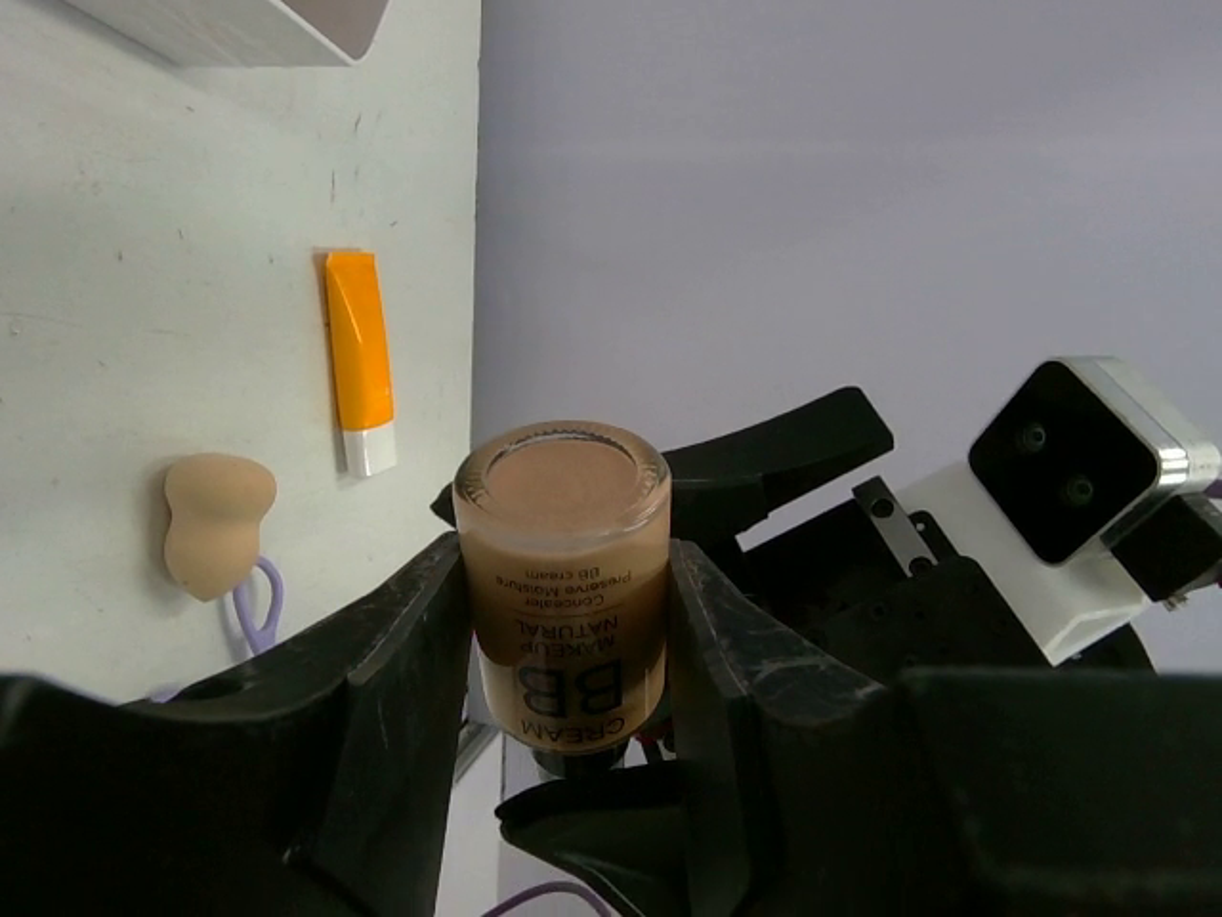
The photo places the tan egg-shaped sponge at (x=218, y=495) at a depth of 27.6 centimeters.
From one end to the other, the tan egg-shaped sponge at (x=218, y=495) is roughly 5.4 centimeters.
